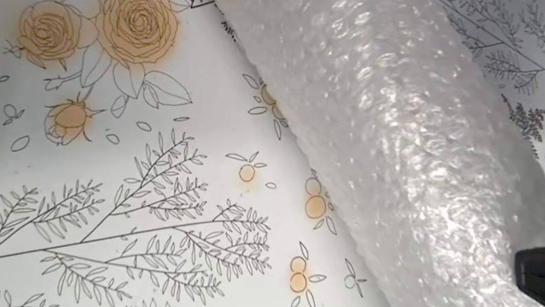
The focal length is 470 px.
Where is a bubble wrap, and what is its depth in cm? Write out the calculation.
Position in the image: (413, 143)
Opposite edges: (354, 238), (522, 139)
Size in pixels = sqrt((522 - 354)^2 + (238 - 139)^2) = 195 px
Physical size ≈ 8.0 cm
Depth = focal length * physical size / size in pixels = 470 * 8.0 / 195 = 19.3 cm
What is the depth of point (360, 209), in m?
0.21
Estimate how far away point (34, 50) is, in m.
0.21
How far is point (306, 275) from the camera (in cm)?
24.2
